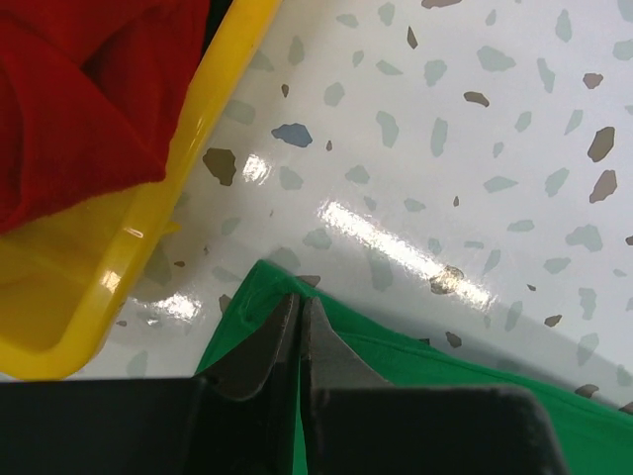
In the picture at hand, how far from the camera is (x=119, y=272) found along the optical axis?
129 mm

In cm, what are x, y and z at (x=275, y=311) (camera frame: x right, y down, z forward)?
(-1.5, 2.3, 12.4)

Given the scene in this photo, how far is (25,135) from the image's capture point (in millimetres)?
66

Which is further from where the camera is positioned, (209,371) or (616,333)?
(616,333)

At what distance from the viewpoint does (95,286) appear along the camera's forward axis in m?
0.13

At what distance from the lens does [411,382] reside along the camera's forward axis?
20.6cm

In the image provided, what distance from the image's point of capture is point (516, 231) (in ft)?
0.68

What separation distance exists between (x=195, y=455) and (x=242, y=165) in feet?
0.55

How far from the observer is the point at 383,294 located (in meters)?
0.20

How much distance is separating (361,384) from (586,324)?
7.91 inches

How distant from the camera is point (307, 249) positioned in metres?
0.20

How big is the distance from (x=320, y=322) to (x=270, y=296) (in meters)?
0.08

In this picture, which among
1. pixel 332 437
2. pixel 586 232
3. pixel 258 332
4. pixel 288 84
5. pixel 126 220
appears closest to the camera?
pixel 332 437

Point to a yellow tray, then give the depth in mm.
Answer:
(208, 109), 127 mm

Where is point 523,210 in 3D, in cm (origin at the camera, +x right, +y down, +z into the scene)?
(10.8, -1.6, 20.5)

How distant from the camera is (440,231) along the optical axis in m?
0.20

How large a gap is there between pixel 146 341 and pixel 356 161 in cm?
14.0

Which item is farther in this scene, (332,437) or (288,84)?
(288,84)
